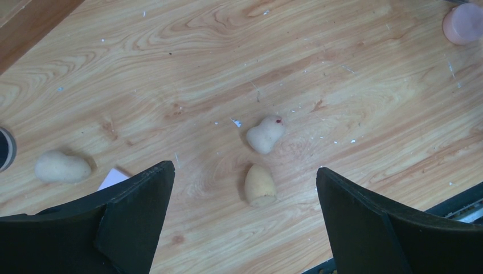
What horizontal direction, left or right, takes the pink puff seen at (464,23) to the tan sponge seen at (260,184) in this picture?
left
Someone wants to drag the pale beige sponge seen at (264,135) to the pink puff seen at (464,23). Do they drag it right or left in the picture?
right
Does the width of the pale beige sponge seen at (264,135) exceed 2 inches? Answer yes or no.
no
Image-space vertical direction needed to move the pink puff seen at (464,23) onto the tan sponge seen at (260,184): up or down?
down
